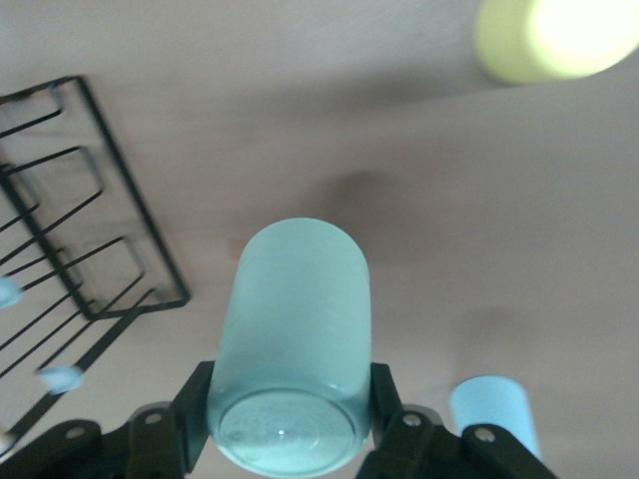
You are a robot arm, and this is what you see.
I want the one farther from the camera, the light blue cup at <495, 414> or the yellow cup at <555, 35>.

The light blue cup, it's more distant.

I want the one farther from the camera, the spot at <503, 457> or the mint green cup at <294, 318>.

The mint green cup at <294, 318>, it's more distant.

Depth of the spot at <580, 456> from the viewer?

About 42.4 centimetres from the camera.

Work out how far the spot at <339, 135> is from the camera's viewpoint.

30.6 centimetres, roughly.

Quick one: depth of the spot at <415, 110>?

That's 28.9 centimetres.

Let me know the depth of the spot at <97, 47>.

30.0 centimetres or so.

